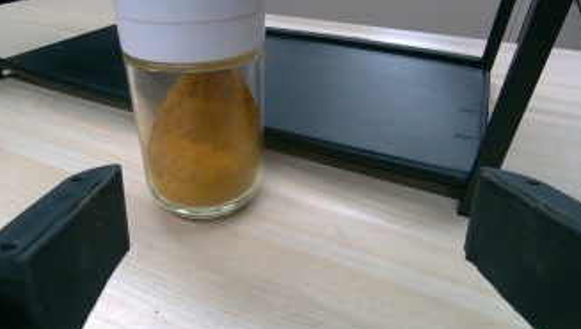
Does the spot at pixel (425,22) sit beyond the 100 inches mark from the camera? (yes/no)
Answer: No.
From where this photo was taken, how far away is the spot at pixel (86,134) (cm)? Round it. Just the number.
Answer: 32
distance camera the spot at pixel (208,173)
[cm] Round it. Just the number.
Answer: 22
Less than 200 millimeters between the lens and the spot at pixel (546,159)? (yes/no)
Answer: No.
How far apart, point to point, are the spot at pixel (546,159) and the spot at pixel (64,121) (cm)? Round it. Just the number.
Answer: 41
